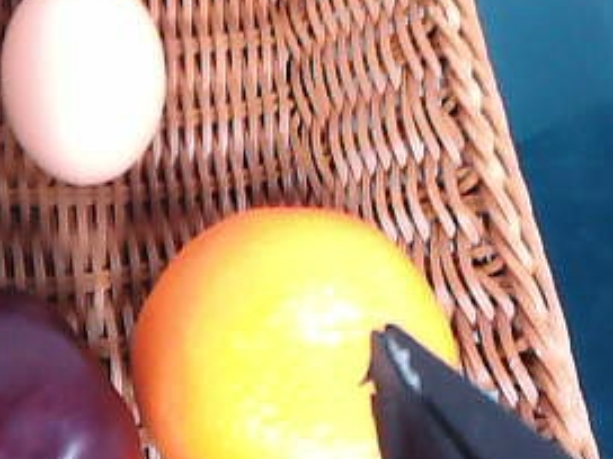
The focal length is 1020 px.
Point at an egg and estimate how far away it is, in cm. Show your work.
Pixel: (80, 64)
Edge pixels: (1, 77), (165, 77)
Size in the image = 165 - 1 = 164 px
True size ~ 4.3 cm
Distance from the camera = focal length * true size / size in the image = 1020 * 4.3 / 164 = 26.7 cm
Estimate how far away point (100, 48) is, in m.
0.261
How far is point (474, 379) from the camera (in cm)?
26.1
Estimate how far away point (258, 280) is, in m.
0.234
